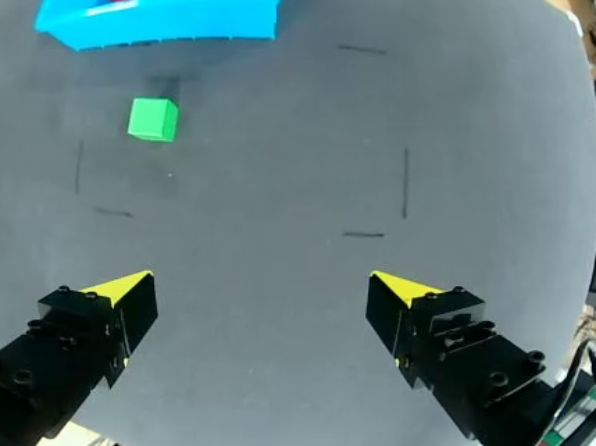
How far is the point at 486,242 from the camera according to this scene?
0.820 ft

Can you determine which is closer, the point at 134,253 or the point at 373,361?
the point at 134,253

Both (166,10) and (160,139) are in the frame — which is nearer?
(166,10)

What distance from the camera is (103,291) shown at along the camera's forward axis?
7.1 centimetres

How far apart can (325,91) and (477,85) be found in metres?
0.162

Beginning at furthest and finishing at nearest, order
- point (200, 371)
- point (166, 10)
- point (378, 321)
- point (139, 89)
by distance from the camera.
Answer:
point (200, 371) → point (139, 89) → point (166, 10) → point (378, 321)

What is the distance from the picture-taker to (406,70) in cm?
22.8

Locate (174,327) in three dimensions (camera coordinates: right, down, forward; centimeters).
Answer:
(-10.9, 9.9, 24.2)

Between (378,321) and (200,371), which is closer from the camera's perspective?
(378,321)

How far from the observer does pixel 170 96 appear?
220mm

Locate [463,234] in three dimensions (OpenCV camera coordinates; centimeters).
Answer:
(15.6, 1.6, 24.7)

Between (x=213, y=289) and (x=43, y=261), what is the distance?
0.201 metres

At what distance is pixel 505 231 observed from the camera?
0.251 meters

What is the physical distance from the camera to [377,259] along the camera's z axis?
0.801 ft

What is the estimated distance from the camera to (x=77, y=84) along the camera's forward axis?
0.212 metres

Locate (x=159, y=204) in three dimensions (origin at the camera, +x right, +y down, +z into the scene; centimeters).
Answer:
(-11.7, -1.3, 23.0)

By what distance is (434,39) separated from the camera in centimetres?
22.6

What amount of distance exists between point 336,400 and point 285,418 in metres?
0.056

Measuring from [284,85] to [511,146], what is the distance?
0.796 ft

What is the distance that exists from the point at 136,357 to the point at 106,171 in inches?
7.40

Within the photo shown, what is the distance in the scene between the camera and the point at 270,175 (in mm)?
232

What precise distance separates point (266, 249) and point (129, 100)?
182mm

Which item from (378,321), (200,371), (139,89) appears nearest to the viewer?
(378,321)
